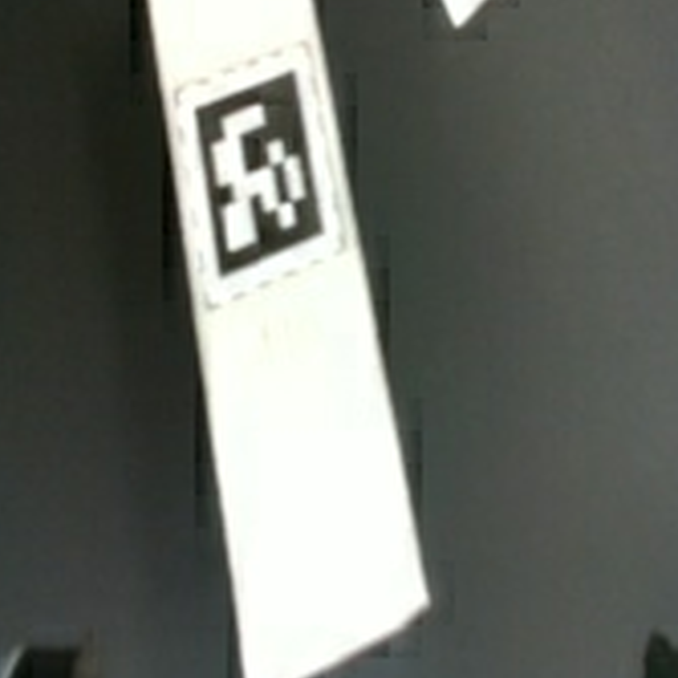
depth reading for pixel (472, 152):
6.2 inches.
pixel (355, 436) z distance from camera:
4.4 inches.
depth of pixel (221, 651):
5.2 inches.
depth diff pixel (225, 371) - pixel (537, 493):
-1.2 inches.
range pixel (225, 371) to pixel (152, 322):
1.6 inches.
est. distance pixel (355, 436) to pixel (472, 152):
2.6 inches.
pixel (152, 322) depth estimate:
5.7 inches.
